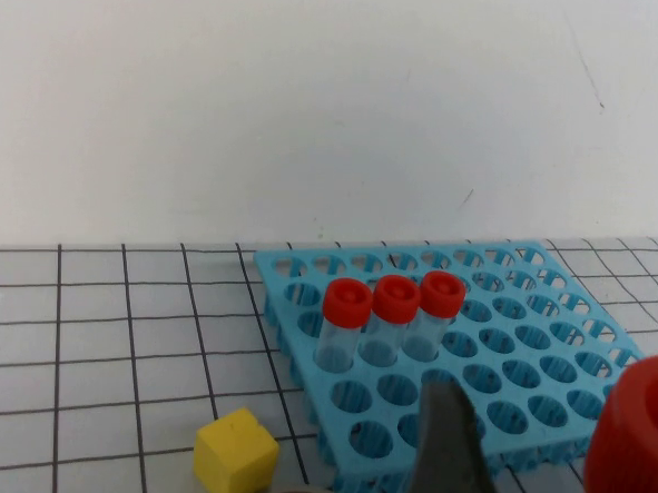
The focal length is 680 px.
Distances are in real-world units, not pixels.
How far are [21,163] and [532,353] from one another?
1.380ft

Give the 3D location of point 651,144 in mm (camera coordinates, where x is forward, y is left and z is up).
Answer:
(696, -329, 105)

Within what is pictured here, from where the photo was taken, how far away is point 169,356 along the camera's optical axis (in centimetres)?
51.0

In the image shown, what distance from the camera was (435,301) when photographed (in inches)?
17.60

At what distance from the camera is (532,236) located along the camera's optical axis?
0.741 meters

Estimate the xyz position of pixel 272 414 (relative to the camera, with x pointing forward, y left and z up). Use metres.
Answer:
(0.482, 0.040, -0.120)

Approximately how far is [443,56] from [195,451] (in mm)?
367

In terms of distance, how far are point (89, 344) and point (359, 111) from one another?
0.940 feet

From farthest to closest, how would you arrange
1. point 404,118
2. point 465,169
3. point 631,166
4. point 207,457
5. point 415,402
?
1. point 631,166
2. point 465,169
3. point 404,118
4. point 415,402
5. point 207,457

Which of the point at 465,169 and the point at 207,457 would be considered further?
the point at 465,169

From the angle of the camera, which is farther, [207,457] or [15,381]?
[15,381]

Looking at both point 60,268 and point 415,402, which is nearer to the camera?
point 415,402

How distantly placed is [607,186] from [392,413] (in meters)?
0.420

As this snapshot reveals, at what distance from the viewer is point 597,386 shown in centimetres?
49.5

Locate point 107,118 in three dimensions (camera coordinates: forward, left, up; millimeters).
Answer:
(531, 171, 99)

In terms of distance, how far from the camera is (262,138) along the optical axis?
1.890 feet

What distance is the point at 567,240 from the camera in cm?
77.1

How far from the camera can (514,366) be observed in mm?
508

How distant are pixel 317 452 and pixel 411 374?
83 mm

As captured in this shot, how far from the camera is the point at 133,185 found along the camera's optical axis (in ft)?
1.886

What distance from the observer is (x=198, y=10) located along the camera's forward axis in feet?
1.622

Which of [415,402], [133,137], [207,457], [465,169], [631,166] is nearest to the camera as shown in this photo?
[207,457]

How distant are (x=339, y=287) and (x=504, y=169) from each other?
30.6 cm
